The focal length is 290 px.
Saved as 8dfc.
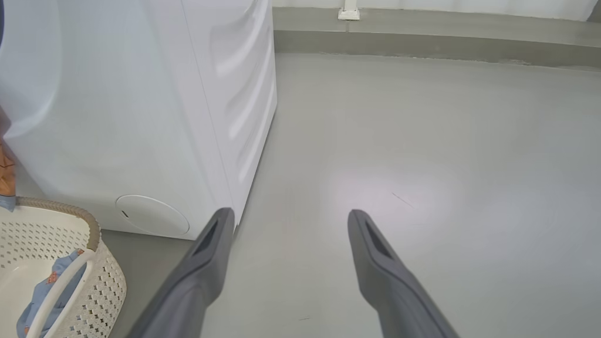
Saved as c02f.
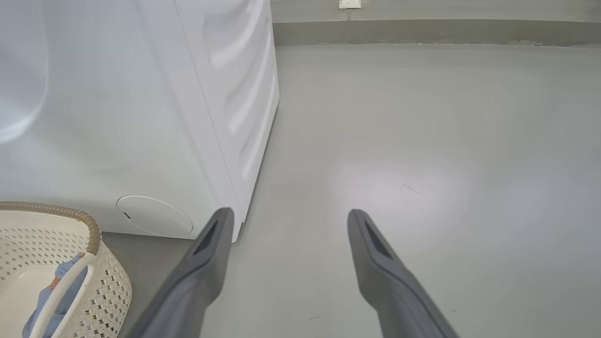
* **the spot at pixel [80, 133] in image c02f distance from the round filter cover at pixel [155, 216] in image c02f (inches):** 5.8
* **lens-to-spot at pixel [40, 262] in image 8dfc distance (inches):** 16.5
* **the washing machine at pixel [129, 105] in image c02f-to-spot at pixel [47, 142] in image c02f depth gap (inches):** 1.8
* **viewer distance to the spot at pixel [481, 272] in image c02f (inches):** 15.6
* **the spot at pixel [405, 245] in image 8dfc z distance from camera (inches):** 17.9
